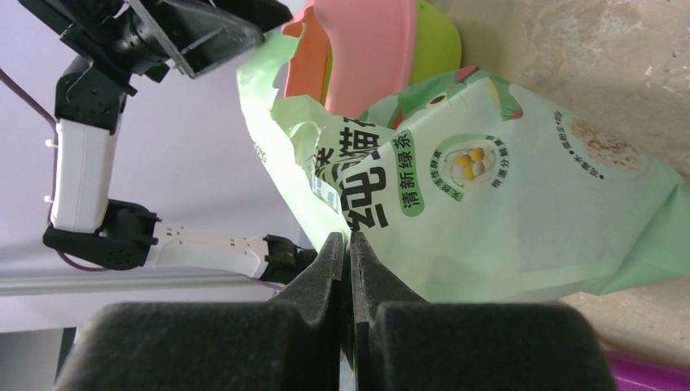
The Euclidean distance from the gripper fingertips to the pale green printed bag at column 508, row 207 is 0.075 m.
